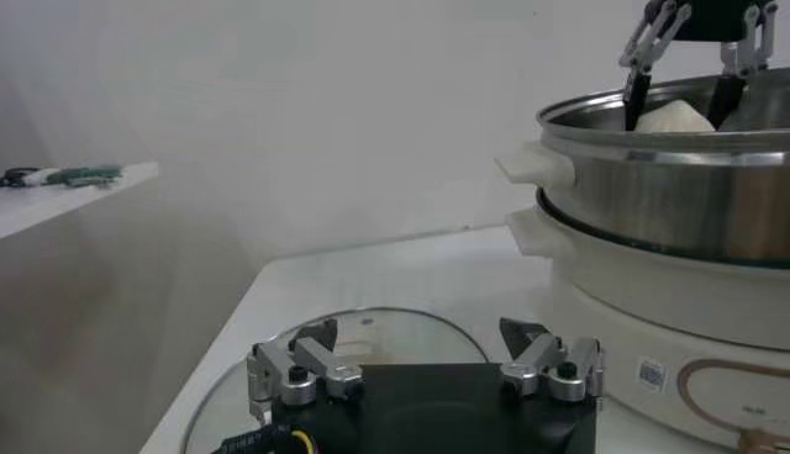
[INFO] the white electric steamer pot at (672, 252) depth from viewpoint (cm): 24
